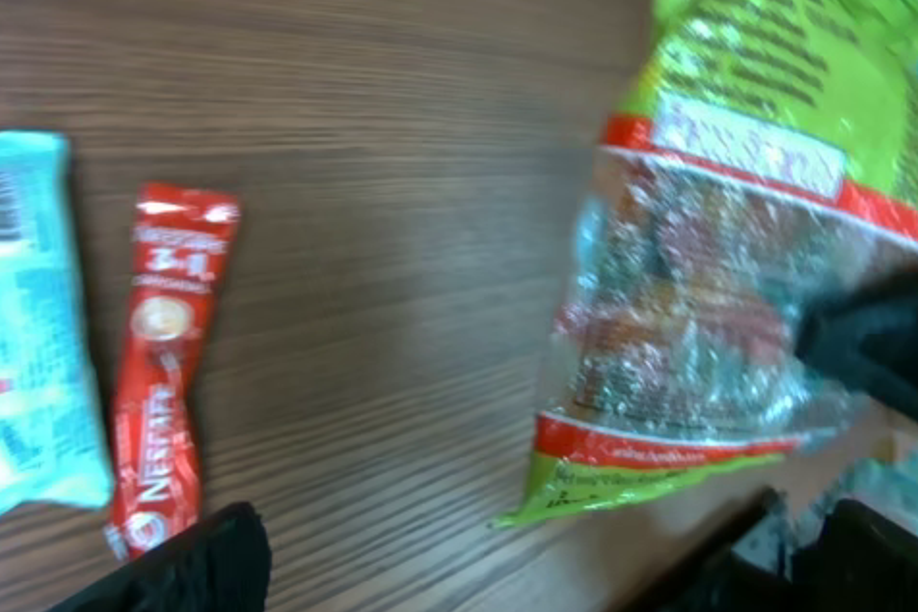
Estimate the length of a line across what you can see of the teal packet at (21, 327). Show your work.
Actual size ~ 12.5 cm
Edge pixels: (21, 132), (21, 502)
Size in pixels = 502 - 132 = 370 px
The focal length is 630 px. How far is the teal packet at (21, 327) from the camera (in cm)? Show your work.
Depth = focal length * actual size / size in pixels = 630 * 12.5 / 370 = 21.3 cm
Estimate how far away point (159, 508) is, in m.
0.243
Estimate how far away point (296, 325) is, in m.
0.291
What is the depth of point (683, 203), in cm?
13.9
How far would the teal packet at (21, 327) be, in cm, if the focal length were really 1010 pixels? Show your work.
Depth = focal length * actual size / size in pixels = 1010 * 12.5 / 370 = 34.1 cm
